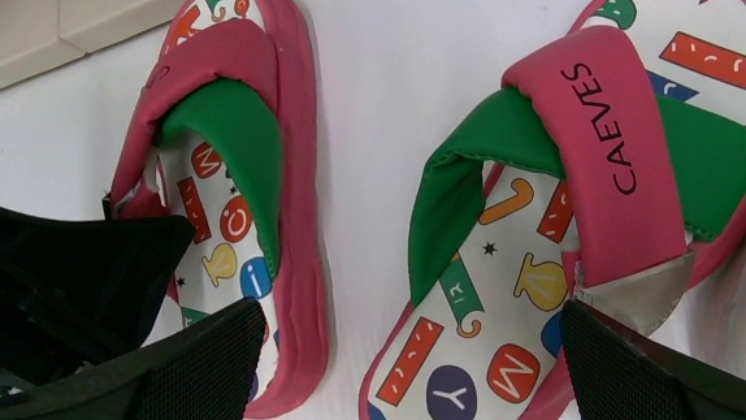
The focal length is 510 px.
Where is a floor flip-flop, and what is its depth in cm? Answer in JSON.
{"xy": [666, 99], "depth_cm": 17.7}
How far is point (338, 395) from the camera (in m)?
0.282
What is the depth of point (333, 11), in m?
0.306
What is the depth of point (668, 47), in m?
0.204
